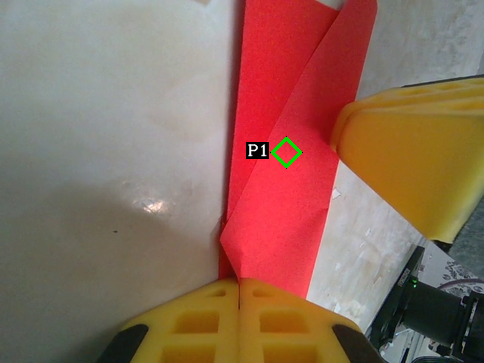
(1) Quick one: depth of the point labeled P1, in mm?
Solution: ~95 millimeters
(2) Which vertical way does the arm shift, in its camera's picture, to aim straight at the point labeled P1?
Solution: Up
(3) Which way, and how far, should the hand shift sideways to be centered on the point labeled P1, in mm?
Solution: 15 millimeters right
